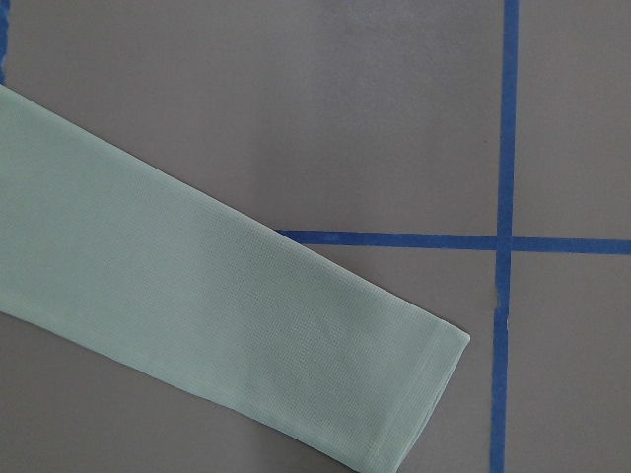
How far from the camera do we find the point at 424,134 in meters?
0.329

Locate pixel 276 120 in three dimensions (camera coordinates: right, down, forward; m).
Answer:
(-0.030, -0.086, 0.344)

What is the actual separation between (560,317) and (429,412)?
0.113 meters

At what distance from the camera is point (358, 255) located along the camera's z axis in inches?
13.15

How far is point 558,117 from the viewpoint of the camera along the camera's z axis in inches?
12.50

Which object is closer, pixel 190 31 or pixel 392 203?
pixel 392 203

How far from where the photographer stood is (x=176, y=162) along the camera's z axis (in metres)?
0.354

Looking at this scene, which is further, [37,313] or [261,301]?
[37,313]

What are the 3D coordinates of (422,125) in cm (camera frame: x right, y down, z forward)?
(7.6, -7.9, 32.9)

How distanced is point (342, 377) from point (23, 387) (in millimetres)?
259

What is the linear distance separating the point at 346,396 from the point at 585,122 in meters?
0.257

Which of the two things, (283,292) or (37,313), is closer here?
(283,292)

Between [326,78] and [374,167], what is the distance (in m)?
0.076

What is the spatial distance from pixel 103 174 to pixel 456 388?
31.3cm

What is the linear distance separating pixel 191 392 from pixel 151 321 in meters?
0.063

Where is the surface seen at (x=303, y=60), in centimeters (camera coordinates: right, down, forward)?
(-1.0, -13.1, 34.2)

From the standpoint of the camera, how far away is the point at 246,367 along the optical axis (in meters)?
0.343

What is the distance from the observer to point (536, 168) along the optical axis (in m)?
0.319

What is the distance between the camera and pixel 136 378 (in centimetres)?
35.7

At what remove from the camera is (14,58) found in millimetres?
374

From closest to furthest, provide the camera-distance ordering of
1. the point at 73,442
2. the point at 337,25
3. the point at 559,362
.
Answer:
the point at 559,362 < the point at 337,25 < the point at 73,442

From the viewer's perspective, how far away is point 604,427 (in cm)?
31.0

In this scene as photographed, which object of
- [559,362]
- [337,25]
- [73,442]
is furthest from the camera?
[73,442]
